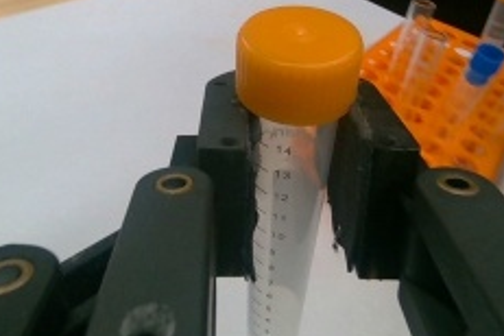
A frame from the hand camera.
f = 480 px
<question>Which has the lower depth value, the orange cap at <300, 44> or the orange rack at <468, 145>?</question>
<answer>the orange cap</answer>
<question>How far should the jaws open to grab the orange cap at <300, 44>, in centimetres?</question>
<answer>approx. 2.2 cm</answer>
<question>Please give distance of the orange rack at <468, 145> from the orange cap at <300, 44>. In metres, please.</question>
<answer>approx. 0.278 m</answer>
